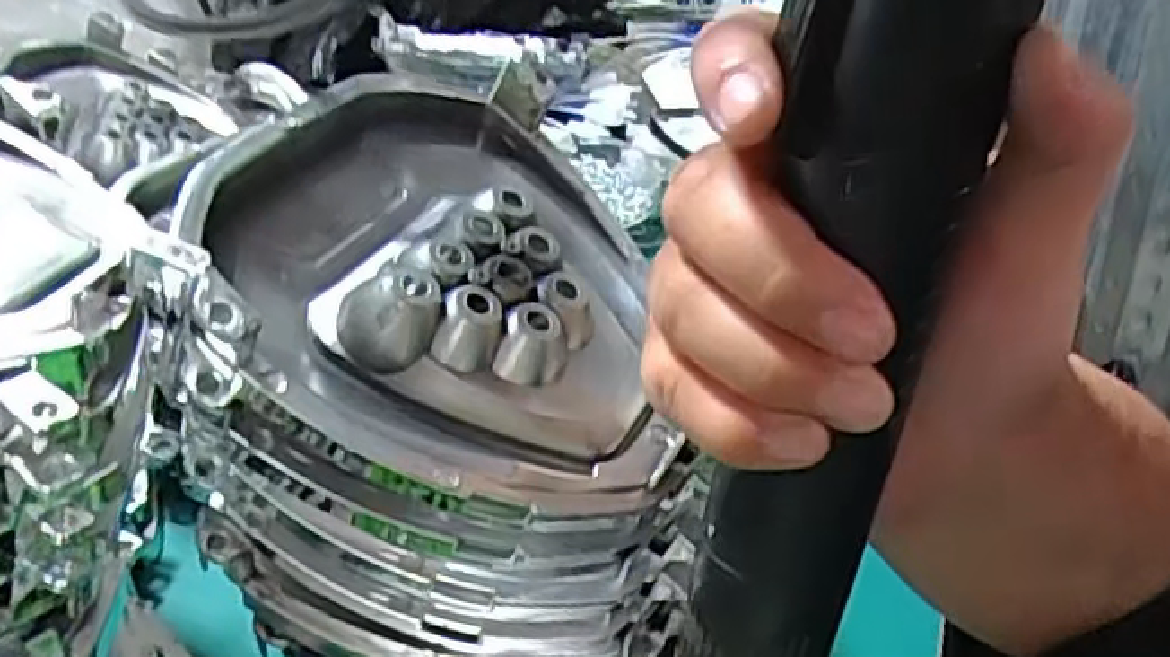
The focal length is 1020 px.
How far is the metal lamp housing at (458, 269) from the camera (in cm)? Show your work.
Edge pixels: (173, 234), (625, 234)
Real size ≈ 12.0 cm
Size in the image = 625 − 173 = 452 px
Distance from the camera = focal length × real size ÷ size in the image = 1020 × 12.0 ÷ 452 = 27.1 cm
